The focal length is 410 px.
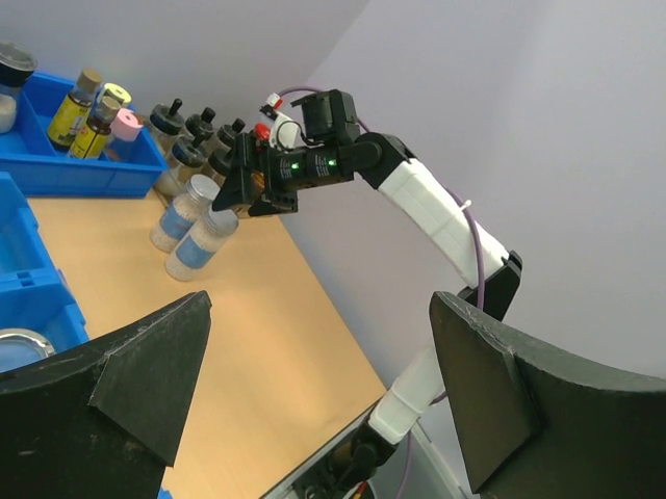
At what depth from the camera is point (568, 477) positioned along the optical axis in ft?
0.22

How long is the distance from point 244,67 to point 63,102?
366mm

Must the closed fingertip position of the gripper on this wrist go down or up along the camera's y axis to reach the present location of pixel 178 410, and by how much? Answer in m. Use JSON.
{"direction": "down", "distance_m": 0.030}

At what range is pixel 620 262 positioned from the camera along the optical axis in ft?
2.24

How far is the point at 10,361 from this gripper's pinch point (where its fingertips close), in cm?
38.2

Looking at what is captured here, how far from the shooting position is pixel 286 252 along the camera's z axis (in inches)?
38.28

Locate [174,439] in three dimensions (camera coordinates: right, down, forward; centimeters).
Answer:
(-4.7, 5.3, 11.7)

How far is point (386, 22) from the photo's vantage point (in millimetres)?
878

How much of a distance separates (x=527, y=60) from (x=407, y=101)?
237 millimetres

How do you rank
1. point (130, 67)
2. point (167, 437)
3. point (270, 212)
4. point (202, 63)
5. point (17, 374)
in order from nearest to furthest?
1. point (17, 374)
2. point (167, 437)
3. point (270, 212)
4. point (130, 67)
5. point (202, 63)

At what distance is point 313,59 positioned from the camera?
95.4cm

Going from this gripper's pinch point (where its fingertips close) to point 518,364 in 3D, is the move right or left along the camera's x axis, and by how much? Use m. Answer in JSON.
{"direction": "right", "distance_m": 0.044}

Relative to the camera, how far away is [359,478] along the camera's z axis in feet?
2.03

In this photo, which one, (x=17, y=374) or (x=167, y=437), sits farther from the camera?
(x=167, y=437)

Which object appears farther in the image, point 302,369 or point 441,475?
point 441,475

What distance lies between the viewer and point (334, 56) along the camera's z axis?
0.96m

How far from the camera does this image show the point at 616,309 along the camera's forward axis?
0.69 m

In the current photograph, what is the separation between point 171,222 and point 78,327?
0.24 metres

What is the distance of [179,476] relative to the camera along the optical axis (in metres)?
0.51

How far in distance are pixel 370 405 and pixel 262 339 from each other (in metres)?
0.28

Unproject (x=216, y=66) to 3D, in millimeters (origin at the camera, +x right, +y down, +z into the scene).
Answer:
(-243, -388, 827)

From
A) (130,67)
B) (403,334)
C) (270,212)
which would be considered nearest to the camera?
(270,212)

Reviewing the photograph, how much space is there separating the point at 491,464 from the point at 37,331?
1.853ft

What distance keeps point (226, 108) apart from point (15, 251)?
562mm

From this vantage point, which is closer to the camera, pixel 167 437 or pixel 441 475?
pixel 167 437

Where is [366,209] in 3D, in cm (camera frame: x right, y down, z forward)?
(7.1, -10.5, 93.7)

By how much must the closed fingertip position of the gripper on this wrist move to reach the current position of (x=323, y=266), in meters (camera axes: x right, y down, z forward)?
(-0.026, 0.012, 0.864)
